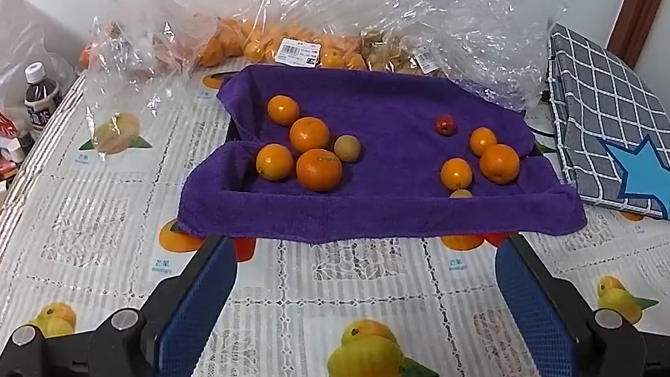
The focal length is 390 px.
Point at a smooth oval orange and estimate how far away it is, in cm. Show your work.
Location: (317, 168)
Opposite edges: (297, 163), (340, 177)
Apparent span = √((340 − 297)² + (177 − 163)²) = 45 px
Actual span ≈ 4.1 cm
Depth = focal length × actual span / apparent span = 390 × 4.1 / 45 = 35.5 cm
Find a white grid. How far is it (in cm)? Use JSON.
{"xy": [600, 99], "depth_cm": 51.5}
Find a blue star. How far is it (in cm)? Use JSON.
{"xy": [646, 177], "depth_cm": 42.2}
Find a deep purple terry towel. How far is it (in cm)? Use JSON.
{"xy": [423, 205], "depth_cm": 32.7}
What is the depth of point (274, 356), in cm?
23.5
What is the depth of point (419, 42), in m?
0.52
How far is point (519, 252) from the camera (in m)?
0.10
